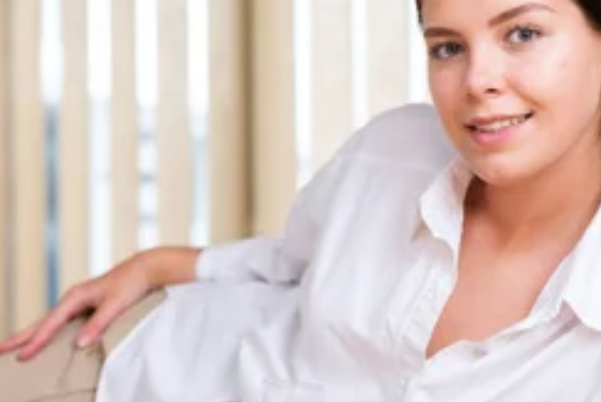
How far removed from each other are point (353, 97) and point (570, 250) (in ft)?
6.19

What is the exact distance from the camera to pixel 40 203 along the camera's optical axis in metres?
4.34

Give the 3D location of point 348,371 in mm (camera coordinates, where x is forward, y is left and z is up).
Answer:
(2024, -54, -190)

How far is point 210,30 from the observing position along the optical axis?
4.06m

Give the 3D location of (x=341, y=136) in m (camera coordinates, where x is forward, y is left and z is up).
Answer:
(3.82, -0.08, 0.13)

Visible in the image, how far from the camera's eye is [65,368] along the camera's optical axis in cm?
233

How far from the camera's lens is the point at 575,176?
1.96 metres

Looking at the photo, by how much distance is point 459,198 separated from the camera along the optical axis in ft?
6.66

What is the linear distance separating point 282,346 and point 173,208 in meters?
1.95

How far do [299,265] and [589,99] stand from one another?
59 centimetres

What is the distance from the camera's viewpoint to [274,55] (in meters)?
3.94

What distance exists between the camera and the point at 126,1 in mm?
4215

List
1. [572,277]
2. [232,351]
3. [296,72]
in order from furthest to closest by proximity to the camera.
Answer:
[296,72] > [232,351] > [572,277]

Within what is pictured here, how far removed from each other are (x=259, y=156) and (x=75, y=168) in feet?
1.84

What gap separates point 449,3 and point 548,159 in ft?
0.61

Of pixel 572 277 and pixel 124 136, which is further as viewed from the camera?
pixel 124 136

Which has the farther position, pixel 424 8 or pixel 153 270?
pixel 153 270

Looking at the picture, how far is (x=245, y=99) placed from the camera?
401 centimetres

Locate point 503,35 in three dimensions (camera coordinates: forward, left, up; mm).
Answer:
(1849, -202, 165)

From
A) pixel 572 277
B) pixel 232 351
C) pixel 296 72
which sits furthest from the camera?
pixel 296 72

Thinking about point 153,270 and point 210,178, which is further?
point 210,178

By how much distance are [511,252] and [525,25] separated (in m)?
0.27

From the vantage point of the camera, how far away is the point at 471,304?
198cm
